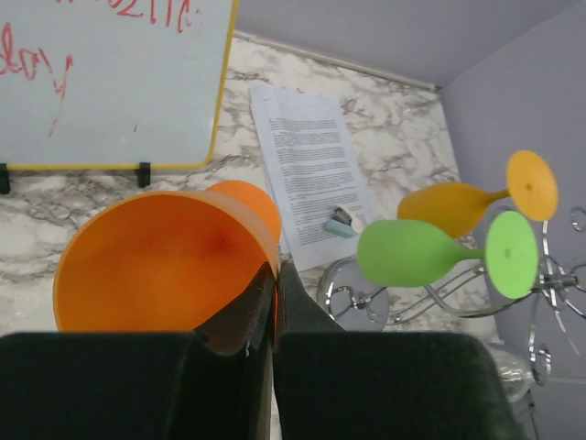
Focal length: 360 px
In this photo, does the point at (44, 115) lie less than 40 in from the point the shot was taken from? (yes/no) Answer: Yes
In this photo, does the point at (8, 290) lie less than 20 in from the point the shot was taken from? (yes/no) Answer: Yes
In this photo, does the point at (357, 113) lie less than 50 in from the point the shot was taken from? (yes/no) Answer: Yes
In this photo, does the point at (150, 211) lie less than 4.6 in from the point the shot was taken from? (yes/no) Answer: No
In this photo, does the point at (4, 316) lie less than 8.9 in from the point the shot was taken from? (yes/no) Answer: No
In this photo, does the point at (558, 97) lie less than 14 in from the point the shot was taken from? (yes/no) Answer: No
